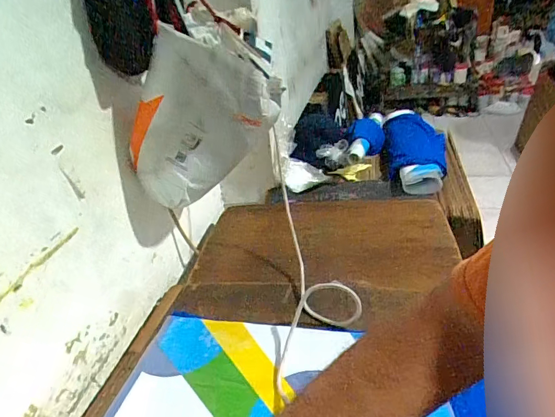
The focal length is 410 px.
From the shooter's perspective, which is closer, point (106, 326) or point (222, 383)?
point (222, 383)

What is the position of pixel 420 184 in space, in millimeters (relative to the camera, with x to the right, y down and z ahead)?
(366, -61, 1058)

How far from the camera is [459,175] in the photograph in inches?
44.03

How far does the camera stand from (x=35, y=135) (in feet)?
1.91

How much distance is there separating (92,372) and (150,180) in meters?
0.35

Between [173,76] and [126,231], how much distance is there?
1.001ft

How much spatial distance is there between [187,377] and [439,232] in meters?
0.60

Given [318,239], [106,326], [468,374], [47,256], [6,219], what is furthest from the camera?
[318,239]

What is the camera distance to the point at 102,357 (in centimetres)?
73.2

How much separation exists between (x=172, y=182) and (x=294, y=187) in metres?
0.45

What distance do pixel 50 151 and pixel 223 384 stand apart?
445 millimetres

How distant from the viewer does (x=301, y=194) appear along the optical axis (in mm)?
1143

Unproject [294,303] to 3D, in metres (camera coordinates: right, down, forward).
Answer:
(0.035, 0.189, 0.826)

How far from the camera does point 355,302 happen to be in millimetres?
711

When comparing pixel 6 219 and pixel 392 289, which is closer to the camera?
pixel 6 219

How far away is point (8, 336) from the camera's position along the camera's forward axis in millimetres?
548

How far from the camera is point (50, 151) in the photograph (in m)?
0.60

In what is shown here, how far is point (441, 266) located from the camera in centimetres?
83.1

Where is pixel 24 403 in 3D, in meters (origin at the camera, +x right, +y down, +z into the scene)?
(-0.351, 0.270, 0.573)

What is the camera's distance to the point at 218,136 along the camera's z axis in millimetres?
729

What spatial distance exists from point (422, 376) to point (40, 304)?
53.2 centimetres

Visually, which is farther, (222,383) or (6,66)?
(222,383)

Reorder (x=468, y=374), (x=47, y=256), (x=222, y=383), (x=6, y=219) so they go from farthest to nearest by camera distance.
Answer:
(x=222, y=383), (x=47, y=256), (x=6, y=219), (x=468, y=374)
